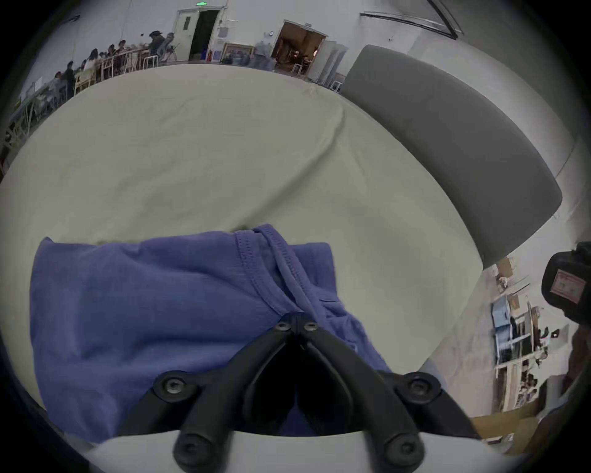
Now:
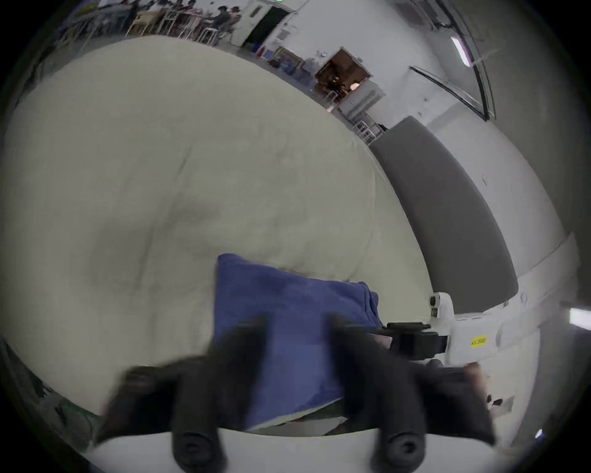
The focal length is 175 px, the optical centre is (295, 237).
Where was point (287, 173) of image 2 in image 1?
[175, 126]
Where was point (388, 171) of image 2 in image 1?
[366, 107]
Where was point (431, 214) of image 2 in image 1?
[431, 132]
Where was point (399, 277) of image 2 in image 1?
[410, 212]
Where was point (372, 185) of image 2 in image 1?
[341, 117]
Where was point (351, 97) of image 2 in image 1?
[315, 63]
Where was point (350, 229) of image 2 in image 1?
[287, 156]
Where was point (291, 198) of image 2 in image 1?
[167, 147]
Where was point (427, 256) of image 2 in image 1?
[444, 183]
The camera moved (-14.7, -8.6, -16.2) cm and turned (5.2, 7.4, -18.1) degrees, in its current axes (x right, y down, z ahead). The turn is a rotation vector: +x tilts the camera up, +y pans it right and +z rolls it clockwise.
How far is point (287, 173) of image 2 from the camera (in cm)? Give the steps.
Match in image 1: (175, 126)
Lens distortion: too large to triangulate
Estimated depth: about 36.8 cm
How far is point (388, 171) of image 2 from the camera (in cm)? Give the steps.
Match in image 1: (366, 107)
Lens distortion: too large to triangulate
Estimated depth: about 114.4 cm
